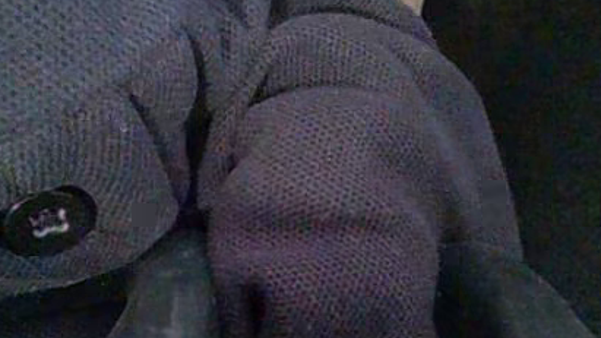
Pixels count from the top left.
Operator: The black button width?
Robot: 1.2 cm
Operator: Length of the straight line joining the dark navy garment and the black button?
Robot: 3.5 cm
